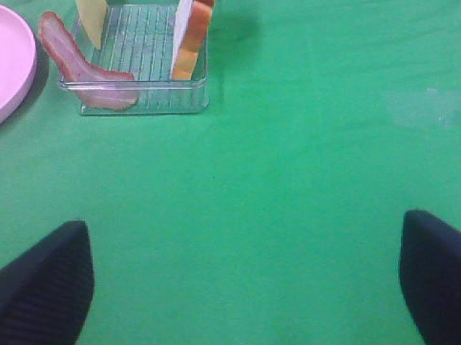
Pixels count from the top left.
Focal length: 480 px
Move the end effector until it points at the bread slice at x=195, y=9 — how far in each direction, sideways and vertical? Answer: The planar move that aligns the end effector with the bread slice at x=195, y=9 is 1.3 inches left and 0.7 inches up.
How far ahead of the fingertips, along the gripper's axis, is the bread slice at x=195, y=9? Answer: Counting only the direction the gripper points, the bread slice at x=195, y=9 is ahead of the jaw tips by 12.8 inches.
